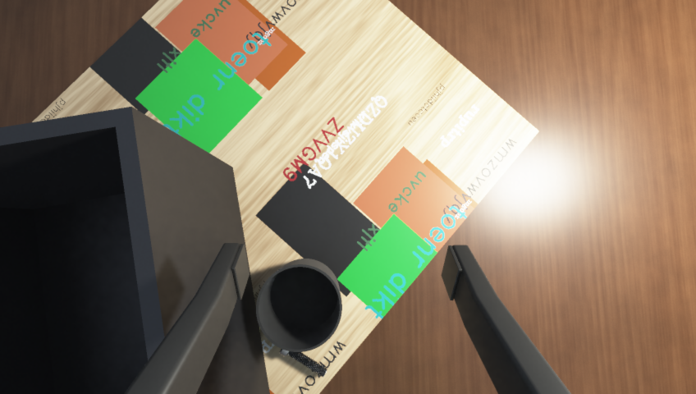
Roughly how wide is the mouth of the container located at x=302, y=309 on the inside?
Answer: About 60 mm
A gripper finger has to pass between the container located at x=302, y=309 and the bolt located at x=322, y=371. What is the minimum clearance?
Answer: About 8 mm
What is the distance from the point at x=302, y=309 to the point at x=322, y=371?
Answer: About 53 mm
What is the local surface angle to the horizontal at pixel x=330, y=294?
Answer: About 0 deg
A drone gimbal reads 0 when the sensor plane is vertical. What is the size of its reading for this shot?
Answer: About 84 deg
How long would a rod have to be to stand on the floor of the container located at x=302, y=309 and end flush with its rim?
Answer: About 46 mm
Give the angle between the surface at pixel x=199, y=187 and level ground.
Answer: About 90 deg
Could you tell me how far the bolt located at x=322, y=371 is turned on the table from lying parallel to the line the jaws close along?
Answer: About 31 deg
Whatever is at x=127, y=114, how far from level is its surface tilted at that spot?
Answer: About 1 deg
